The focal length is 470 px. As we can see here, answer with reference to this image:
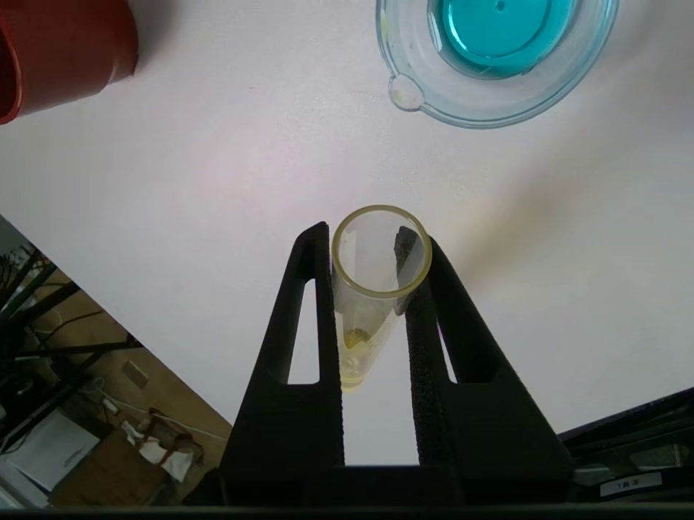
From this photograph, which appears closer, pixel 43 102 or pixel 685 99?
pixel 685 99

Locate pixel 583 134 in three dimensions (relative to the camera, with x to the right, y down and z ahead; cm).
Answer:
(11.3, -6.0, 22.7)

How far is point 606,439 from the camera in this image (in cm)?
31.3

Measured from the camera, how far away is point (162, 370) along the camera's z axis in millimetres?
1967

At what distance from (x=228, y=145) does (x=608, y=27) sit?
0.724 ft

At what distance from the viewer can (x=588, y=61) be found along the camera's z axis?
0.18 metres

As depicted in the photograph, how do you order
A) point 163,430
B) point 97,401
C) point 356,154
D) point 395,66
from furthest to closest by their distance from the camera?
point 97,401, point 163,430, point 356,154, point 395,66

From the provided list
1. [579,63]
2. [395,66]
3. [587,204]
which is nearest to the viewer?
[579,63]

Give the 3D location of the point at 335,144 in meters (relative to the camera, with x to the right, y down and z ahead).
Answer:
(-0.007, -0.069, 0.278)

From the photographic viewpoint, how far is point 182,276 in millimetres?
393

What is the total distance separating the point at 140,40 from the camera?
29.4cm

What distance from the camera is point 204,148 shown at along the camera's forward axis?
31.7 centimetres

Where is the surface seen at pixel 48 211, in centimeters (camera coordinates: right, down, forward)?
(-28.0, -4.5, 42.3)

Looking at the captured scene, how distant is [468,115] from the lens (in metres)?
0.20

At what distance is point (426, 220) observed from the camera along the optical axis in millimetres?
280

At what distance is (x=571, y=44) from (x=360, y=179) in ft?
0.42

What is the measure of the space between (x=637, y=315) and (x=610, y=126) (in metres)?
0.11

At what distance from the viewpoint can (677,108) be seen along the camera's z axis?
208mm

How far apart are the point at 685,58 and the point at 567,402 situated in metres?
0.21

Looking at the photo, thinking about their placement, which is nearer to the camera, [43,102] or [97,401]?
[43,102]

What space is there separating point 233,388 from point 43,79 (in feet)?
1.00

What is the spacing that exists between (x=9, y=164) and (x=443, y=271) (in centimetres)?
45.9

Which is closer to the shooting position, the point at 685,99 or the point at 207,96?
the point at 685,99
